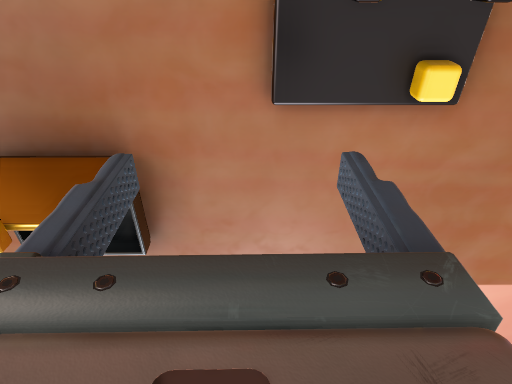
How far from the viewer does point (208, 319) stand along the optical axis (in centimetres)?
6.3

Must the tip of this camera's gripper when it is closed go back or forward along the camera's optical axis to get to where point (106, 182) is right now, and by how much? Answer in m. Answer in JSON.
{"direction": "back", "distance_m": 0.030}

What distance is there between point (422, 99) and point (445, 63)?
0.03 meters

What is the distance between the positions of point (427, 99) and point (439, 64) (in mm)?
25

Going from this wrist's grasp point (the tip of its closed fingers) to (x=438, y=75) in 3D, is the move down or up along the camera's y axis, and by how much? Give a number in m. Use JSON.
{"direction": "up", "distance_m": 0.075}

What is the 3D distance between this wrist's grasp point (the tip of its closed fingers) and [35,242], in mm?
90

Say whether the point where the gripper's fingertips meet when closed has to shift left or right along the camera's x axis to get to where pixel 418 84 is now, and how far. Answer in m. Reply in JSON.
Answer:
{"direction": "right", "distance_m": 0.133}

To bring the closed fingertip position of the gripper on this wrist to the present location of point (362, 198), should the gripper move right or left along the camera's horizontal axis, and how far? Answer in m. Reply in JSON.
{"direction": "right", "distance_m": 0.051}

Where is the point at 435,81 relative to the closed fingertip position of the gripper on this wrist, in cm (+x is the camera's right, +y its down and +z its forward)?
(14.2, -7.1, 7.9)

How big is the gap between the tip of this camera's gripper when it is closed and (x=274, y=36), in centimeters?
13.8

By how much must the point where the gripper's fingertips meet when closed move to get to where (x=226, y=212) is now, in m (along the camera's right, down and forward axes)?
(-0.024, 0.034, 0.200)

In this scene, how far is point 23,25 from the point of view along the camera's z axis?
25.5 centimetres

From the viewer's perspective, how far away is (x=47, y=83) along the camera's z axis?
11.05 inches

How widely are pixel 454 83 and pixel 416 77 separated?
27mm

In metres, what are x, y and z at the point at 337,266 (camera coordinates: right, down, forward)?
(0.019, 0.017, 0.074)

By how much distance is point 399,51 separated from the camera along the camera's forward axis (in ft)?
0.83

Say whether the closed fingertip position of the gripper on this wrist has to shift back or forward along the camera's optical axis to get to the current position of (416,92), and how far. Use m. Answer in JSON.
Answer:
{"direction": "forward", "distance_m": 0.089}

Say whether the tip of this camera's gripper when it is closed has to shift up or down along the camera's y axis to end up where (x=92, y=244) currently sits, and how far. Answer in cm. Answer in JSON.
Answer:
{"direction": "down", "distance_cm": 2.9}

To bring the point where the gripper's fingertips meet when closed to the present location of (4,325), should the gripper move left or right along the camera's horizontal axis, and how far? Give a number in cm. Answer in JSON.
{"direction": "left", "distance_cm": 3.9}

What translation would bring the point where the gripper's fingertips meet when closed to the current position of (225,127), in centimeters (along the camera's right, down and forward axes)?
(-2.0, -5.0, 14.2)
